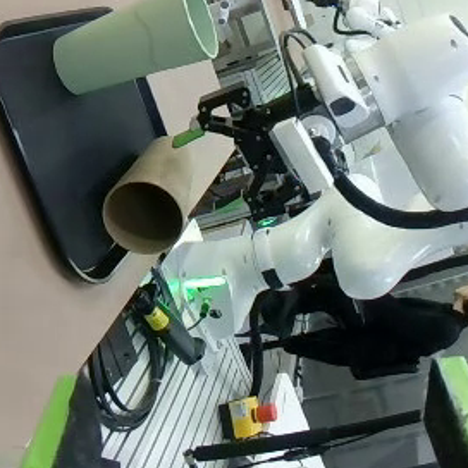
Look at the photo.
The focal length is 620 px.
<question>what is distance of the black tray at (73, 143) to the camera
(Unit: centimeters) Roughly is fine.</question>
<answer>63</answer>
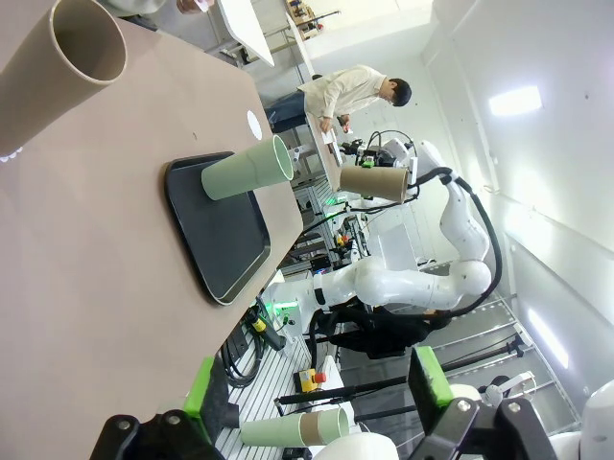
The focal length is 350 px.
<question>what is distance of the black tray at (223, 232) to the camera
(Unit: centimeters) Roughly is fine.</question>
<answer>66</answer>
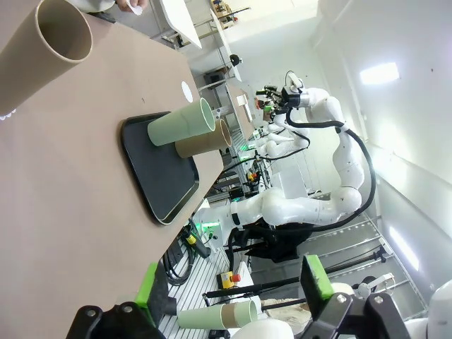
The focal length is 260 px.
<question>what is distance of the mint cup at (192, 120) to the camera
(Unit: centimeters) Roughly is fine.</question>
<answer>58</answer>
